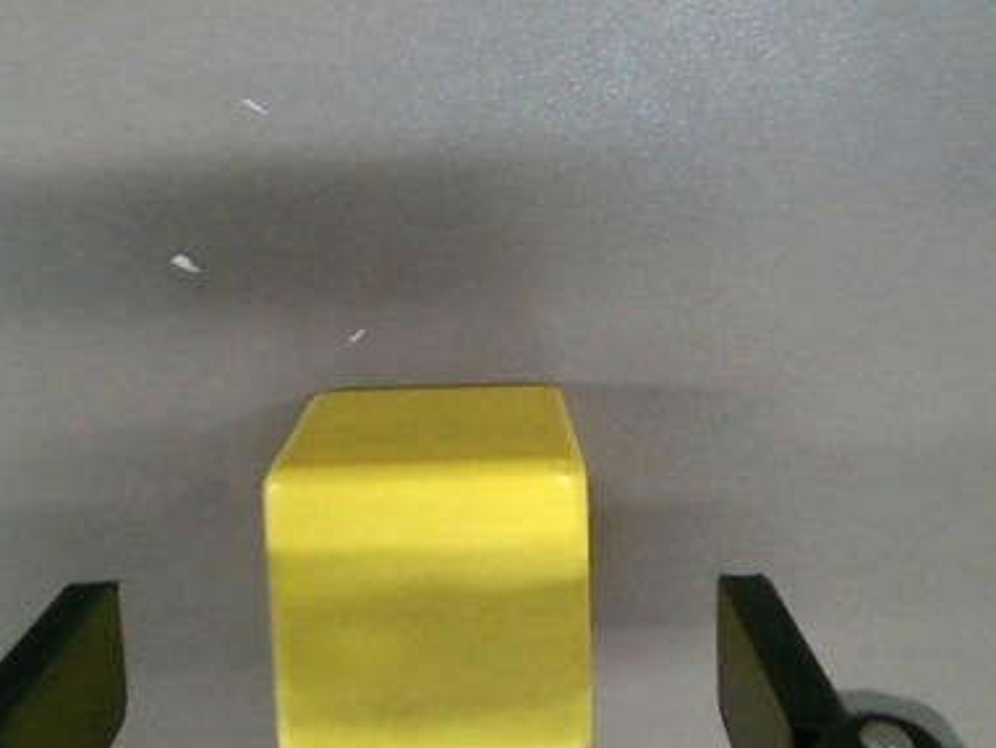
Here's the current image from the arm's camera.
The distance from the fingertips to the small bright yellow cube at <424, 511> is 23 mm.
